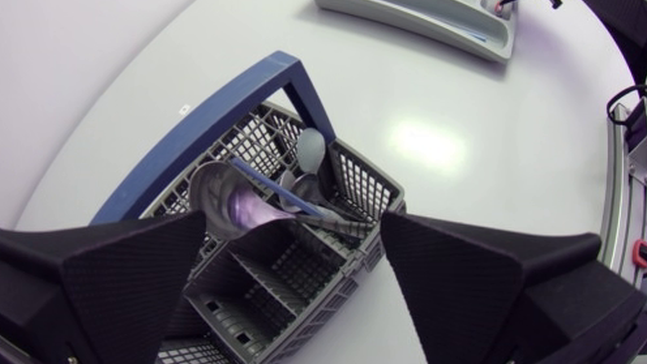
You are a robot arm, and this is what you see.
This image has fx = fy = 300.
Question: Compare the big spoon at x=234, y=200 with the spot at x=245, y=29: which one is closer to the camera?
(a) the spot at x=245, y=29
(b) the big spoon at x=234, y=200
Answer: (b)

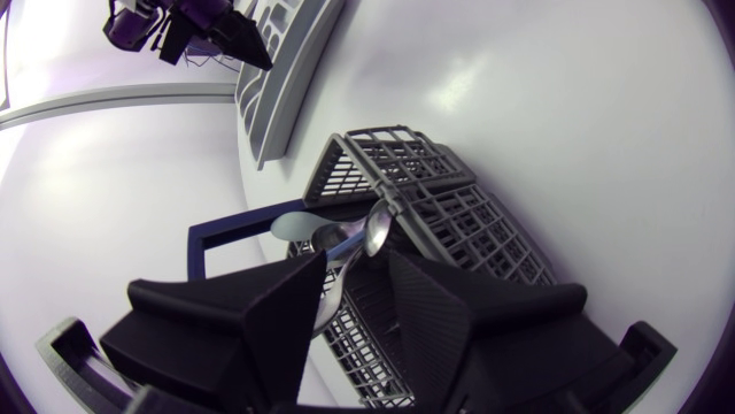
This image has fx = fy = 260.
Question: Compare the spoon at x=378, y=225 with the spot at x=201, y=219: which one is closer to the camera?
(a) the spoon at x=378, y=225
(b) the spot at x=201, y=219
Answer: (a)

